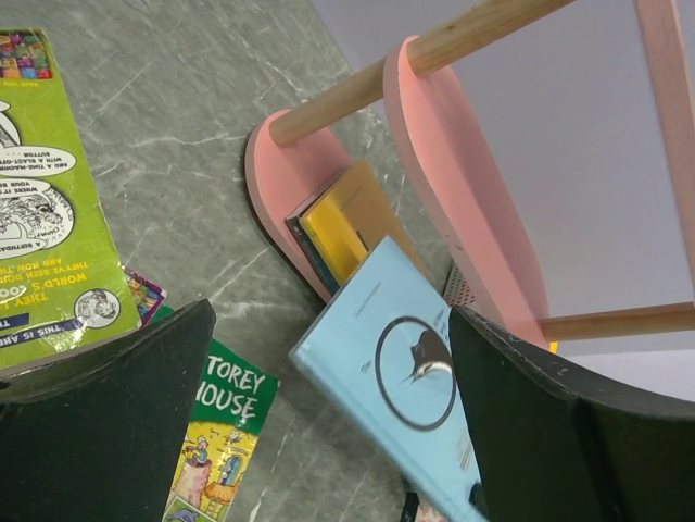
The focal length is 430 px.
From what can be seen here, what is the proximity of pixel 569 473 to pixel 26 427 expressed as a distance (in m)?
0.087

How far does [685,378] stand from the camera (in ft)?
2.684

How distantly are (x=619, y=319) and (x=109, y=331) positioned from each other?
50.0 centimetres

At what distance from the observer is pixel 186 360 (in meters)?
0.126

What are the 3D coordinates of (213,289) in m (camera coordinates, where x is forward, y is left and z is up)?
(0.387, 0.121, -0.024)

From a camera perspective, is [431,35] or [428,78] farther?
[428,78]

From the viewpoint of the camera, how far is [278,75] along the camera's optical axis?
52.0 cm

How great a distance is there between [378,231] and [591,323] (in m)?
0.270

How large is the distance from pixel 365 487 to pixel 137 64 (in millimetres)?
501

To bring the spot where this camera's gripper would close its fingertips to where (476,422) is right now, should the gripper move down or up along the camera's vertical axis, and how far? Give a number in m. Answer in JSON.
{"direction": "down", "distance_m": 0.028}

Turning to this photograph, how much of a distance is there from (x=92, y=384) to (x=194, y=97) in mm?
394

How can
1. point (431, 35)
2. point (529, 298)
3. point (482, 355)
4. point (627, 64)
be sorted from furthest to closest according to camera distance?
point (627, 64), point (529, 298), point (431, 35), point (482, 355)

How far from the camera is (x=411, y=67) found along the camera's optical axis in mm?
349

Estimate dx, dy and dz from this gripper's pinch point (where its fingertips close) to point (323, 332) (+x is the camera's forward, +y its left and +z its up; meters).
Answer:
(0.153, 0.010, -0.031)

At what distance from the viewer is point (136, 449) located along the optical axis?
0.318 ft

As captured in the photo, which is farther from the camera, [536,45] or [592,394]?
[536,45]

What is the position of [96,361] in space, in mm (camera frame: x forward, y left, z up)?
(91, 54, -21)

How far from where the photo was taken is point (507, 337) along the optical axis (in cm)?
11.1

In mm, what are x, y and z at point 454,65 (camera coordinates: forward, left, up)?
(621, -160, 291)

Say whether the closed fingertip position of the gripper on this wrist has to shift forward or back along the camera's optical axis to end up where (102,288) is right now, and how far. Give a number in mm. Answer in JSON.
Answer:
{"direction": "forward", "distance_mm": 95}

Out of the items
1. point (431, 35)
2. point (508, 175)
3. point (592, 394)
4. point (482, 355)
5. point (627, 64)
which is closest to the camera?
point (592, 394)

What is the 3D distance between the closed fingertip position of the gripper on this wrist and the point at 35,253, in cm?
18.4

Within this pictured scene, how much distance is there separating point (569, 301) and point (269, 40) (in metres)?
0.744

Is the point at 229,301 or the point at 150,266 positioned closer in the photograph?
the point at 150,266

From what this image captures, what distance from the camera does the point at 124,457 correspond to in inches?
3.63

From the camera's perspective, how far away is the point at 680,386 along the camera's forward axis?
814 millimetres

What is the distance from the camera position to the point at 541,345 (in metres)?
0.494
